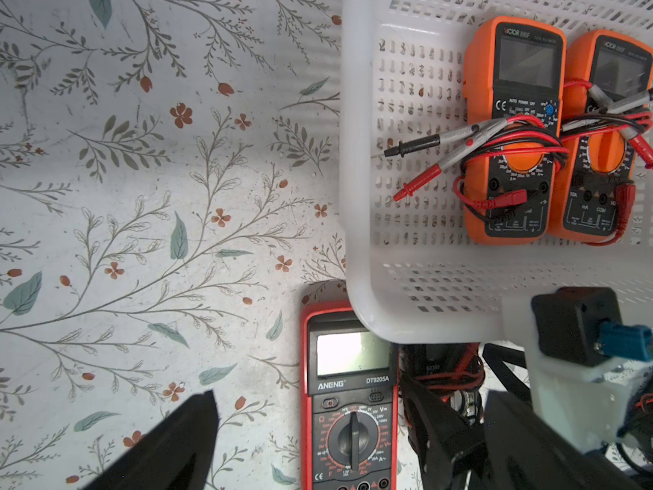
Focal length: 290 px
- With x set to the red-cased multimeter @ (348, 359)'s center column, would img[:, :x] contain the orange multimeter @ (607, 58)'s center?
= no
- To widen the gap between the red-cased multimeter @ (348, 359) and the orange multimeter @ (607, 58) by moving only the orange multimeter @ (607, 58), should it be shoved left or right in the image?
= right
- Compared with the spot now at the image centre, does the white perforated basket @ (428, 283) slip out of the picture later or earlier when the camera turns right?
= later
